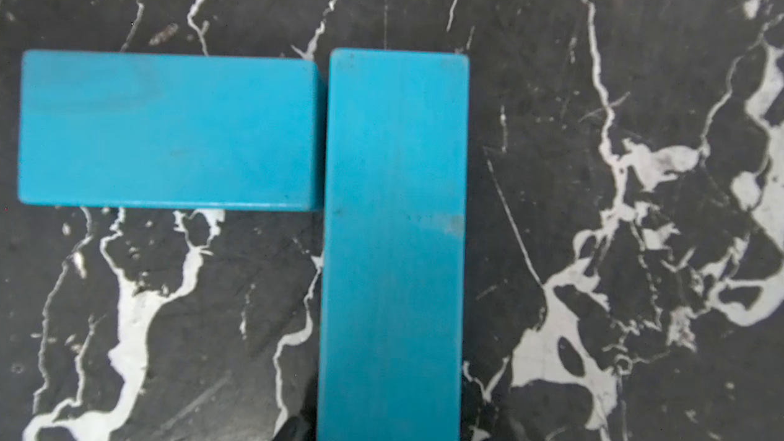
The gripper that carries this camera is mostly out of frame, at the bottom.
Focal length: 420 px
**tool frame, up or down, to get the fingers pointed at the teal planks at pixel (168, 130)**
up

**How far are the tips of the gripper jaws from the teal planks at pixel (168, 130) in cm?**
8.1

